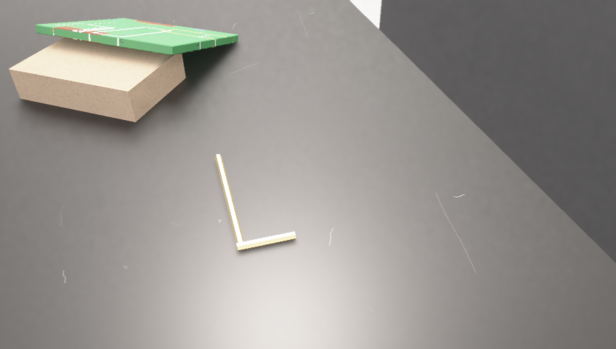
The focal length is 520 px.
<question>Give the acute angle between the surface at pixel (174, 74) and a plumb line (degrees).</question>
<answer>About 0°</answer>
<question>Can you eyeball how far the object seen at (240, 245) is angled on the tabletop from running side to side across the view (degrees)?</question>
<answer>About 74°</answer>
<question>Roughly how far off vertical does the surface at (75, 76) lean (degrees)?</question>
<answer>About 90°</answer>
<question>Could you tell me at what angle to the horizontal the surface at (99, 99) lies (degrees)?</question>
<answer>About 90°</answer>
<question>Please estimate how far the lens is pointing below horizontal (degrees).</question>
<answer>About 38°</answer>
